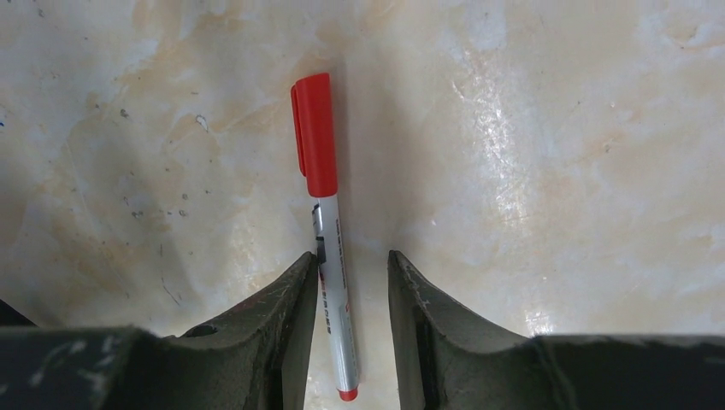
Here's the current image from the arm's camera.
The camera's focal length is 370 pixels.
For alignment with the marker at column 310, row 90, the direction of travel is left.
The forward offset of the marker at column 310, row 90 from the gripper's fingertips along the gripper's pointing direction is 2.7 cm.
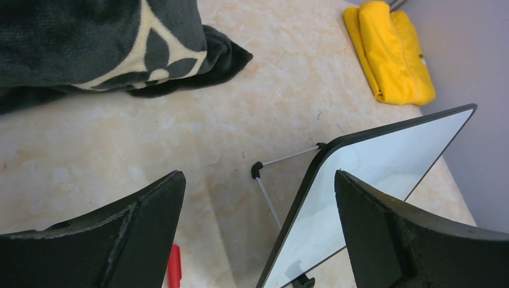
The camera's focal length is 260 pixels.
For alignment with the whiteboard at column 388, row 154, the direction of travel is right.
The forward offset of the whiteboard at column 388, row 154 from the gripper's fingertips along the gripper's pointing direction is 5.8 cm.
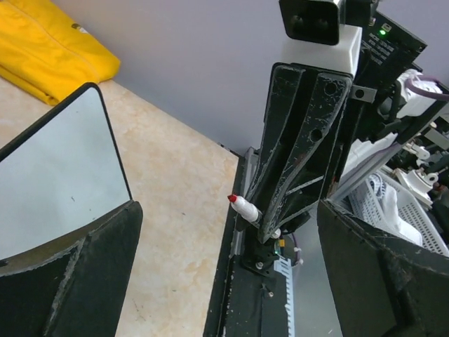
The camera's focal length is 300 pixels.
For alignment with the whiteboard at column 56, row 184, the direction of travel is left.
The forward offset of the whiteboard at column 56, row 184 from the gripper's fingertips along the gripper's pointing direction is 8.4 cm.
